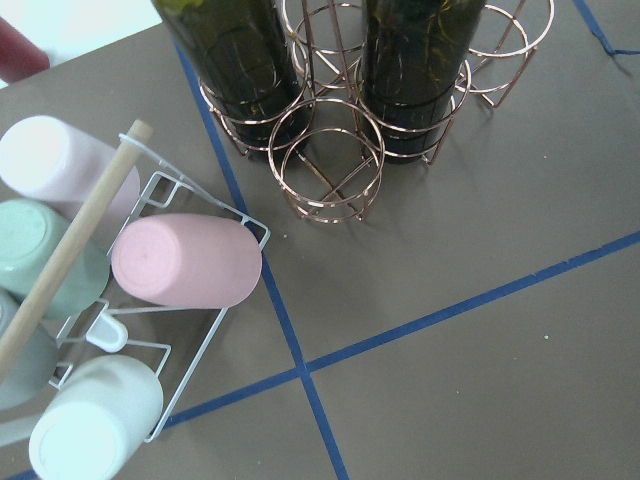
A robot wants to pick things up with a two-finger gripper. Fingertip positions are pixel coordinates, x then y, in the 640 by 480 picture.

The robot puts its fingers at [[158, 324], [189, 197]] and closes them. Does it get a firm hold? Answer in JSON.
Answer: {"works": true}

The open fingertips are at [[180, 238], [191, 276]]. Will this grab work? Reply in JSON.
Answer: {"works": false, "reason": "too_narrow"}

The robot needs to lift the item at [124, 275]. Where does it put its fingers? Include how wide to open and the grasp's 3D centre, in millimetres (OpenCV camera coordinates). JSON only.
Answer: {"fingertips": [[170, 205], [202, 311]], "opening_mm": 77, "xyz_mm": [-92, 10, 318]}

